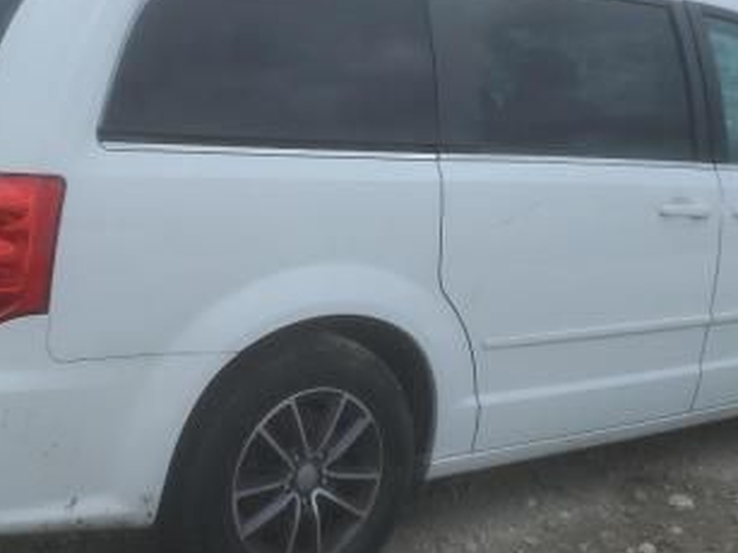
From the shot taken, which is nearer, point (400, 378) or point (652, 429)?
point (400, 378)

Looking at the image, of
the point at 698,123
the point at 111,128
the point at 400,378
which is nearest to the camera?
the point at 111,128

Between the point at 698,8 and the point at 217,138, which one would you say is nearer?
the point at 217,138

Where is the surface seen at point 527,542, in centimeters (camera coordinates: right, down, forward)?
(52, 86, 405)

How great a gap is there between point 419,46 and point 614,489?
189 centimetres

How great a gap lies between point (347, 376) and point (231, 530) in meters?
0.51

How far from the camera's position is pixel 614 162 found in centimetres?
396

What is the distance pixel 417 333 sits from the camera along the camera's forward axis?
3460mm

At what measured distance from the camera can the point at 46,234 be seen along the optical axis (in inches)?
110

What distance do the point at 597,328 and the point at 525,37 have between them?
36.8 inches

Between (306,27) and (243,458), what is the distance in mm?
1152

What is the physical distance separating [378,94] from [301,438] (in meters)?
0.96

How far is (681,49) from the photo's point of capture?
4.27 metres

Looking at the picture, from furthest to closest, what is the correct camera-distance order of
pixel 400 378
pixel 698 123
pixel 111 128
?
pixel 698 123 → pixel 400 378 → pixel 111 128

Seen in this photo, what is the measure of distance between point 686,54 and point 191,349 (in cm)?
217

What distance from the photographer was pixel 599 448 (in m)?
4.92

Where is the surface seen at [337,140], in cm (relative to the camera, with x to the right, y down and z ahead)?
(-8, -36, 332)

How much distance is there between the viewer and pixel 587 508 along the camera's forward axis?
434 centimetres

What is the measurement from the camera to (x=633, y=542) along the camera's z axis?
411 centimetres

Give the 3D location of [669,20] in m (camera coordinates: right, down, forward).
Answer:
(1.02, -0.87, 4.26)

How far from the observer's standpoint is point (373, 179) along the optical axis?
334 centimetres

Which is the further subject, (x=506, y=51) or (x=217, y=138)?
(x=506, y=51)

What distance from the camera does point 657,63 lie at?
4189 millimetres
